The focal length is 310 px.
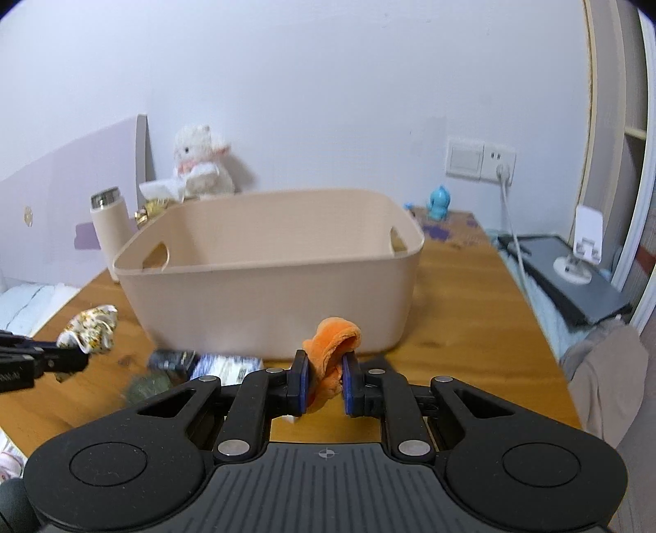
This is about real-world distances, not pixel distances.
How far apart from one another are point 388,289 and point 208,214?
282mm

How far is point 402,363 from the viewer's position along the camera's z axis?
295mm

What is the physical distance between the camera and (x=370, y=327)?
27.3cm

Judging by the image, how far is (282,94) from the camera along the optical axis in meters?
0.60

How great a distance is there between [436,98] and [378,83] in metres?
0.13

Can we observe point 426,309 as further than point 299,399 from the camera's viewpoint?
Yes

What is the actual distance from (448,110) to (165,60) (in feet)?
2.39

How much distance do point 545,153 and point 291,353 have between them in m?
0.73

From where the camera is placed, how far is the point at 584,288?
453 mm

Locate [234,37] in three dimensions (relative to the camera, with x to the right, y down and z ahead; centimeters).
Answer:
(-22.2, -59.1, 52.2)

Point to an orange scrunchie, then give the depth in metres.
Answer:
(334, 344), 0.127 metres

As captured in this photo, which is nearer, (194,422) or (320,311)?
(194,422)

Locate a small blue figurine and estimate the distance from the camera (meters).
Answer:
(439, 203), 0.604 meters

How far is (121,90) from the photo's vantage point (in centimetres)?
60.4

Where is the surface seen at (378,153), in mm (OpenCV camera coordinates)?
(116, -303, 647)

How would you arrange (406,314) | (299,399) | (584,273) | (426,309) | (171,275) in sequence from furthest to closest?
(584,273) > (426,309) > (406,314) > (171,275) > (299,399)

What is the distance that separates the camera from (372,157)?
655mm

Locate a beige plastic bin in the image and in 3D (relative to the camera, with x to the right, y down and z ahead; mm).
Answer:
(270, 287), at (-44, 0, 235)

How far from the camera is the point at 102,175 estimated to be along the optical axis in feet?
2.25

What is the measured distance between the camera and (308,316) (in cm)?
25.6
